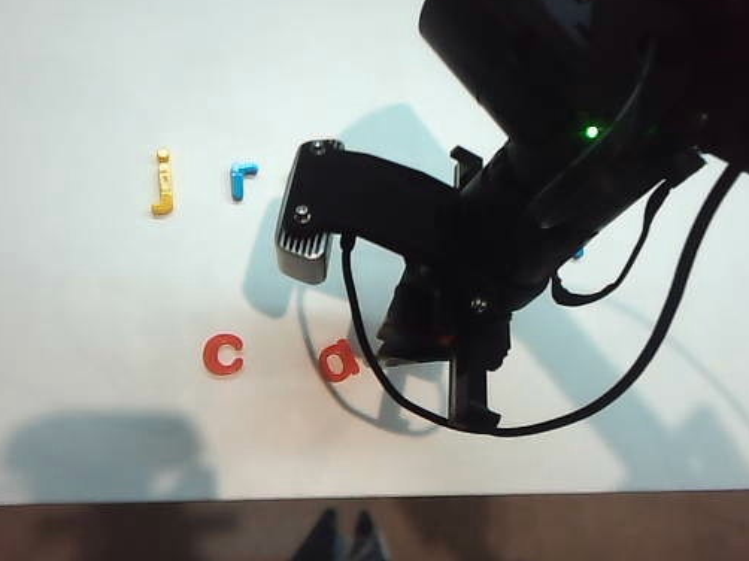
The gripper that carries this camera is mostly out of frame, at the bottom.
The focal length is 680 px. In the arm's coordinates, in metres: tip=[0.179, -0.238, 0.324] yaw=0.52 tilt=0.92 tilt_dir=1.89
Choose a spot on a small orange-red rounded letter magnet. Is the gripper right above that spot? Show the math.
Small orange-red rounded letter magnet: at (346, 367)
Going straight down, the gripper lands at: (223, 537)
Gap right in the picture ≈ 0.049 m
Gap up in the picture ≈ 0.096 m
Picture right, in the arm's axes = (cos(yaw), sin(yaw)) = (cos(0.52), sin(0.52)) = (0.868, 0.497)
Picture up, in the arm's axes = (-sin(yaw), cos(yaw)) = (-0.497, 0.868)
Move = gap right × picture right + gap up × picture up = 0.049 × (0.868, 0.497) + 0.096 × (-0.497, 0.868) = (-0.005, 0.108) m
New position = tip + move = (0.179, -0.238) + (-0.005, 0.108) = (0.174, -0.130) m
Length of the move = √((-0.005)² + 0.108²) = 0.108 m
Lined up (within 0.02 m)? 0.108 ≥ 0.02, so no
